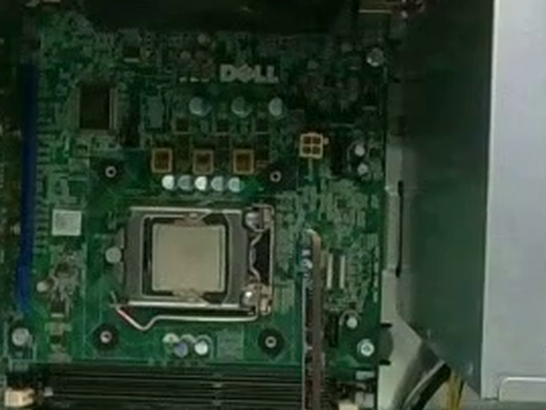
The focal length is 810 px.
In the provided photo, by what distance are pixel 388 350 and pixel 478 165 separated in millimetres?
158

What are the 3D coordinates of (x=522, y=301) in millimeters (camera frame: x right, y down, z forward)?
(70, 27, 226)

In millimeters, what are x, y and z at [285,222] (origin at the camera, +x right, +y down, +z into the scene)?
(5, 8, 366)

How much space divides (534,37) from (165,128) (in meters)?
0.19

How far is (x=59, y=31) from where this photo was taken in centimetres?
36.5

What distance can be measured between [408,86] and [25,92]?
0.17 m

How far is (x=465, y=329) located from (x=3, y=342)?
21.8 centimetres

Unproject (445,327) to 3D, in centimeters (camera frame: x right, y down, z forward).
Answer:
(5.8, 4.2, 27.4)

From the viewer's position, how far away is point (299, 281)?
36.7 centimetres

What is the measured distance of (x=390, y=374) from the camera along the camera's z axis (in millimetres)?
378

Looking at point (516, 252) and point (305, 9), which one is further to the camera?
point (305, 9)

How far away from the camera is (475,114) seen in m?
0.24

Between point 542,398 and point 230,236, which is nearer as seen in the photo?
point 542,398

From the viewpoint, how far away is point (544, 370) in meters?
0.23

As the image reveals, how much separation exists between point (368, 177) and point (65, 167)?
13.7cm

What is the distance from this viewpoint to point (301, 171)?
0.37 m

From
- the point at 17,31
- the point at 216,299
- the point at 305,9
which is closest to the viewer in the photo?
the point at 305,9

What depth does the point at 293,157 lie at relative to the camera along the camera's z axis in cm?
36.6

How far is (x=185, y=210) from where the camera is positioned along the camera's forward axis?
0.36 metres

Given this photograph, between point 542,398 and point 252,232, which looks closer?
point 542,398

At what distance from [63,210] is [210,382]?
10.2cm

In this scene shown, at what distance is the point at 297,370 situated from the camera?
0.37m

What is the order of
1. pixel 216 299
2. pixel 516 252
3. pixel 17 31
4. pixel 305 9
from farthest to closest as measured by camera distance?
pixel 216 299 → pixel 17 31 → pixel 305 9 → pixel 516 252
